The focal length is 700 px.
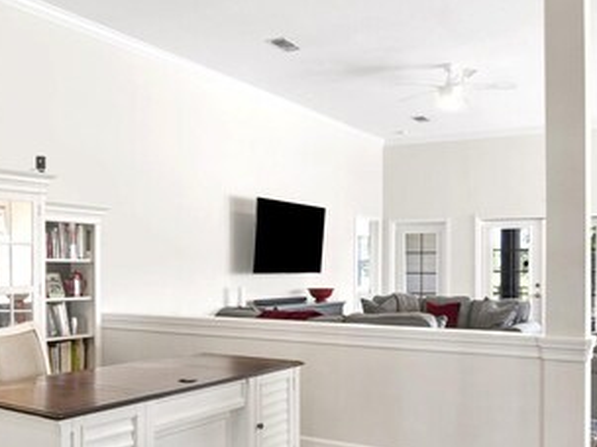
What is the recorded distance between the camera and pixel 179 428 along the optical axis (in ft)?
10.1

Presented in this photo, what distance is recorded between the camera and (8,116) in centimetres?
514

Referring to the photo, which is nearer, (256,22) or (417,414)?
(417,414)

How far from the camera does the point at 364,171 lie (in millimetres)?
10199

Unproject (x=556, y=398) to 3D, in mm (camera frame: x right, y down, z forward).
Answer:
(1422, 970, 3791)

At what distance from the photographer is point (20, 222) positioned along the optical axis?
15.3ft

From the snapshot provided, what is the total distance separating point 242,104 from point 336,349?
3.76 metres

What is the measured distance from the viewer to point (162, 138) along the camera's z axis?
649cm

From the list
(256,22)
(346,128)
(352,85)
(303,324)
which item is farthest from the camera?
(346,128)

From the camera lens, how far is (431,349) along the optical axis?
420 cm

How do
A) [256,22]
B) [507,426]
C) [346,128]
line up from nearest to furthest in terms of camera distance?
[507,426] < [256,22] < [346,128]

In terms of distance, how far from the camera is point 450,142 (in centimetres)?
1024

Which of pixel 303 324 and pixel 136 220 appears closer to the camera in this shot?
pixel 303 324

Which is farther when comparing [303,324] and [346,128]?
[346,128]

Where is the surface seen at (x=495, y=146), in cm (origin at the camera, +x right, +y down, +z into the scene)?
(278, -107, 995)

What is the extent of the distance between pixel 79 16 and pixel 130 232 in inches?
69.8

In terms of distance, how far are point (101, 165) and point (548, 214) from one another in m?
3.62

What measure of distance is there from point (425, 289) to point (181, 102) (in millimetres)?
5208

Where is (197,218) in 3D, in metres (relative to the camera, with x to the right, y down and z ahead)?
(-0.99, -0.04, 6.88)

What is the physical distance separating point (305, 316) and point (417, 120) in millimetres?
4013

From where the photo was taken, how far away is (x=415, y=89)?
7.65 meters

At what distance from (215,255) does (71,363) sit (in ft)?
7.23

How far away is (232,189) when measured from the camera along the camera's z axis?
7.40m
